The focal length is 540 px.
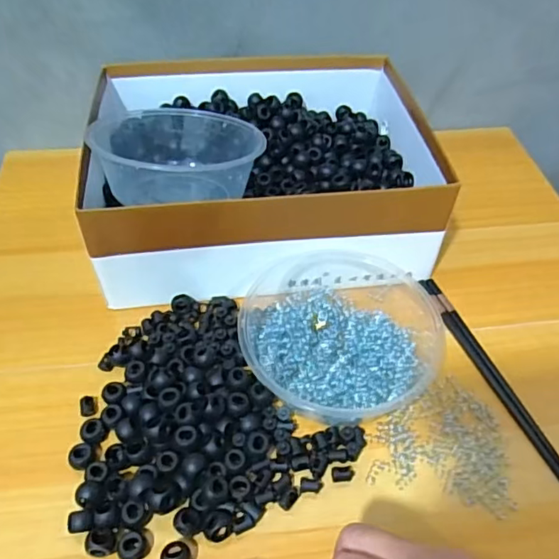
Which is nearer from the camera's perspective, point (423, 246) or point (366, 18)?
point (423, 246)

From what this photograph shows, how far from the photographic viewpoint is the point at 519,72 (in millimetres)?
626

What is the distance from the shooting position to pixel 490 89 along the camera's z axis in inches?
25.21

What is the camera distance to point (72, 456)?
1.205 ft

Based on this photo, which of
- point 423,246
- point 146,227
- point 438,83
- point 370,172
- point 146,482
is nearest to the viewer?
point 146,482

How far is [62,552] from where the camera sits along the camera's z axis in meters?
0.337

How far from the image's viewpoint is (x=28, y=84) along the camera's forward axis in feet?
1.848

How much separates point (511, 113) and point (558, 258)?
0.776 ft

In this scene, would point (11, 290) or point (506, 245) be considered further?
point (506, 245)

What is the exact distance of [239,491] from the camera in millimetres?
355

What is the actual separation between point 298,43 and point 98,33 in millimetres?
200

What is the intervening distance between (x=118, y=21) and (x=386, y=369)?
0.415 meters

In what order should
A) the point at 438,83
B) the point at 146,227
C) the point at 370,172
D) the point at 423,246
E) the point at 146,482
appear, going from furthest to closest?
the point at 438,83 > the point at 370,172 > the point at 423,246 > the point at 146,227 > the point at 146,482

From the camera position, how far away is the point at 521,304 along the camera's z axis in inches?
19.17

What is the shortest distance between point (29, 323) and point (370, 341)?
0.283 metres

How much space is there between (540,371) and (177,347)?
0.290 metres

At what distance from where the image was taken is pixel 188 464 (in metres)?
0.350

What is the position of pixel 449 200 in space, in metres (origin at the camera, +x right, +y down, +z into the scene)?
(0.137, -0.063, 0.432)

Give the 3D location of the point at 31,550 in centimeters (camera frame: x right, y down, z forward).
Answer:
(-15.3, 16.7, 33.7)

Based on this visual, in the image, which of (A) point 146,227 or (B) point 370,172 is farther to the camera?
(B) point 370,172

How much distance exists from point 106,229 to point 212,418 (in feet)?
0.516

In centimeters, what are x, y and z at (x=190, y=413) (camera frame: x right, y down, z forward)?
(-6.1, 9.2, 37.6)

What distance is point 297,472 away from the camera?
0.366 m
